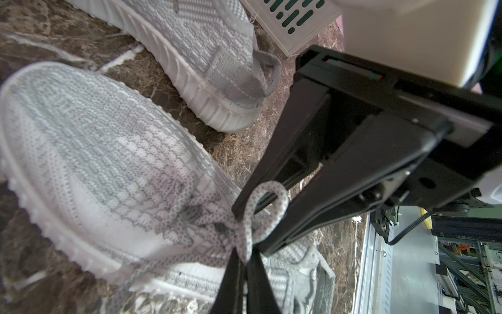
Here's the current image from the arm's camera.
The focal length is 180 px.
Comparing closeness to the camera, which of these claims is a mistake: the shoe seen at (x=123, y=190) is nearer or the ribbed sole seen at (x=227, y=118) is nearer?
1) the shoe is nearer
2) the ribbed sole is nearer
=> 2
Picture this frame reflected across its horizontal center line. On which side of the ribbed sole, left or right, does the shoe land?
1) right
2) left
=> 2
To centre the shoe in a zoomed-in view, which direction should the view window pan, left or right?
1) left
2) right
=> 1
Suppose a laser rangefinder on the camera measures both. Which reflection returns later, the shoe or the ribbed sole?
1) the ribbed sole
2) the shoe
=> 1
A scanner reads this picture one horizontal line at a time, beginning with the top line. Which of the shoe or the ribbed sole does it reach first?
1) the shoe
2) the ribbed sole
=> 2
